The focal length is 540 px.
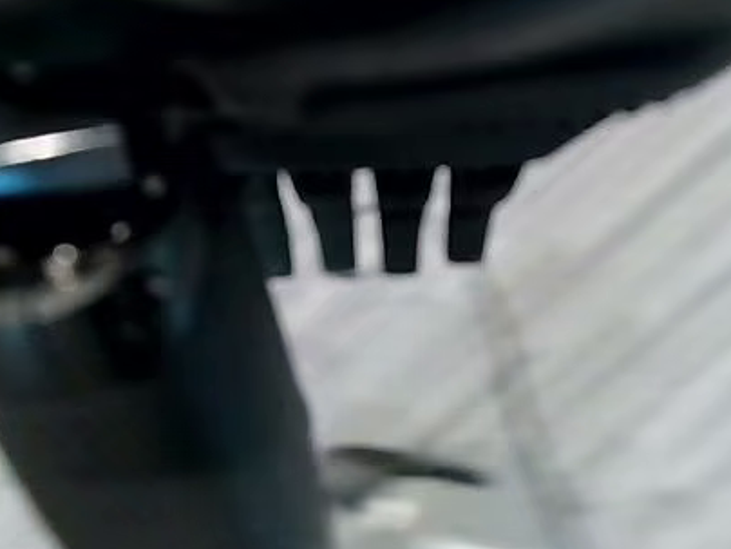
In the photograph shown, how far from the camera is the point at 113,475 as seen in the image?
7.7 cm

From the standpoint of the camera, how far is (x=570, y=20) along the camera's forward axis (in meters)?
0.055

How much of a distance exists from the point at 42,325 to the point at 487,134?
0.057 m

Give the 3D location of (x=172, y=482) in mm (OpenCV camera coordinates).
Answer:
(-27, 30, 79)

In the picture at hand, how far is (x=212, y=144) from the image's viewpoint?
0.223ft

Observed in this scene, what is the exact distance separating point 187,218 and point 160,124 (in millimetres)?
11

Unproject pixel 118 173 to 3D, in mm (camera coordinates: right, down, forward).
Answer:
(-27, -11, 62)

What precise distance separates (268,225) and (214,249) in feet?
0.099

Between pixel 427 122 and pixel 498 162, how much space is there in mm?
13

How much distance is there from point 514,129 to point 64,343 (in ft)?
0.194

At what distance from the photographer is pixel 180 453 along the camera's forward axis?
0.077m

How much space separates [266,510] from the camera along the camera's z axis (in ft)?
0.295

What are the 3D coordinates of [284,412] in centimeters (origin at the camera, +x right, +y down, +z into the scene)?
(-1.3, 2.2, 8.8)

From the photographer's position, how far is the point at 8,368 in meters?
0.065

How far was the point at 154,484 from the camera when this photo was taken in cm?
7.9

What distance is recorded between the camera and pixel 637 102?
64mm

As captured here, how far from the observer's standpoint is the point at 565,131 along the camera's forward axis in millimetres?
69

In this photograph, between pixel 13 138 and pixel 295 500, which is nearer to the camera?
pixel 13 138

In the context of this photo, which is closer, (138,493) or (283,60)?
(283,60)

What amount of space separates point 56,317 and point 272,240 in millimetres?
47
